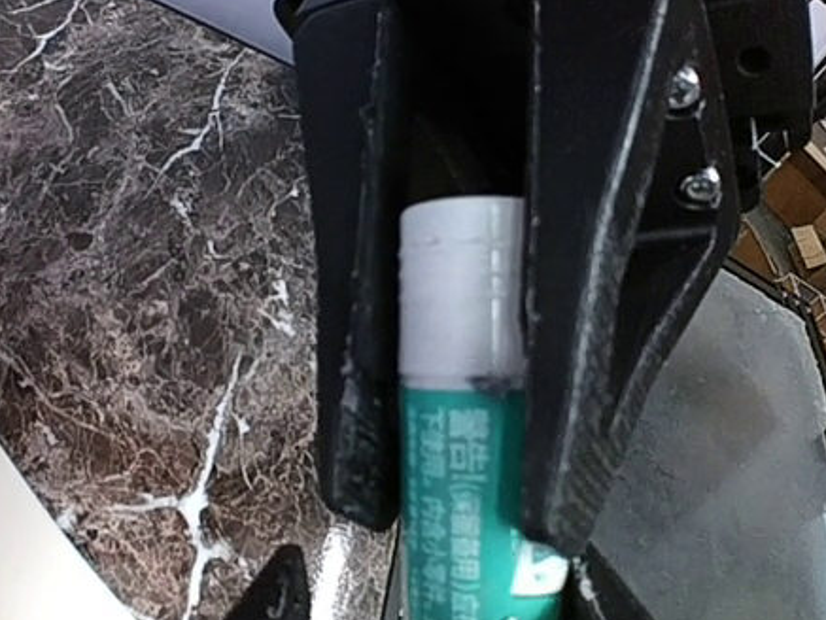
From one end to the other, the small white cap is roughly 22 mm.
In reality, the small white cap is 15 mm wide.
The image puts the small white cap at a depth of 76 mm.
